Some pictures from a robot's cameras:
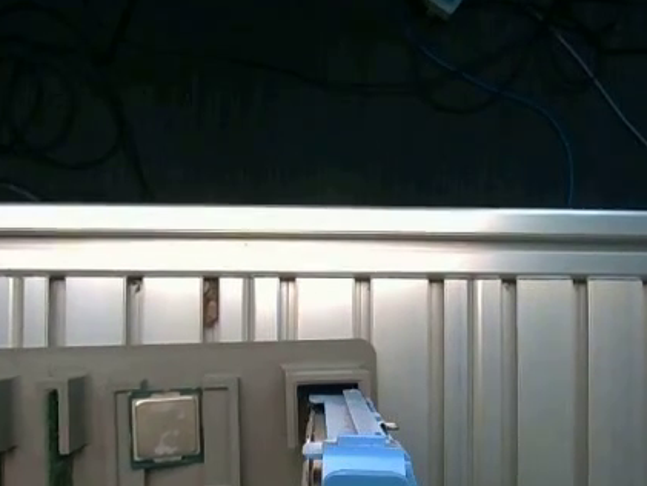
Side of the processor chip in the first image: left.
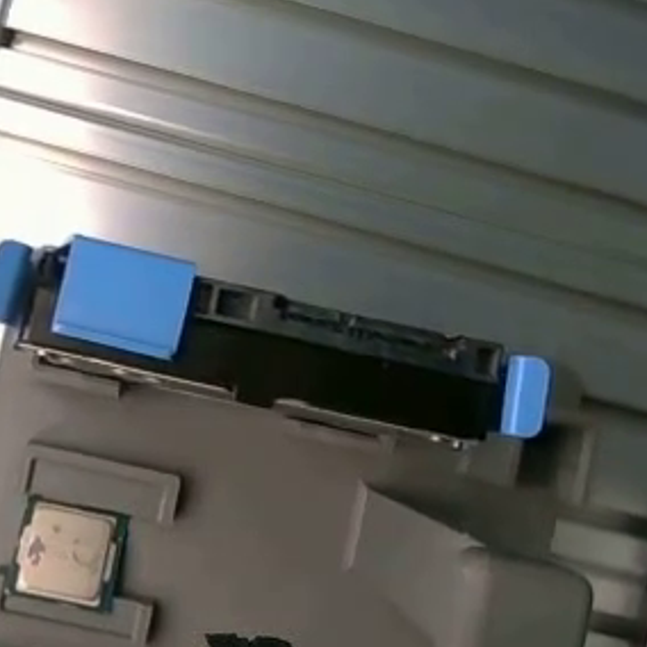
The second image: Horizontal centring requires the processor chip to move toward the right.
